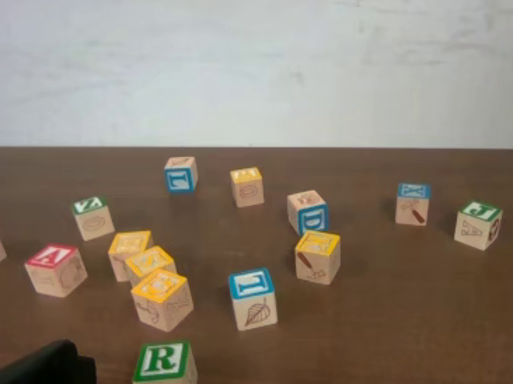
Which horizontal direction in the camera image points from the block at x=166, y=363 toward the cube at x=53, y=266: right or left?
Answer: left
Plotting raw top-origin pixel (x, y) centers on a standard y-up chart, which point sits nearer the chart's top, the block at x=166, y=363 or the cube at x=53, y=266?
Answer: the block
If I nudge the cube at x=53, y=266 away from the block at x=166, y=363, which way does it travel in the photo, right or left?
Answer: left
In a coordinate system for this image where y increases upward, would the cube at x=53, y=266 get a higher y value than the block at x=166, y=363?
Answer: yes
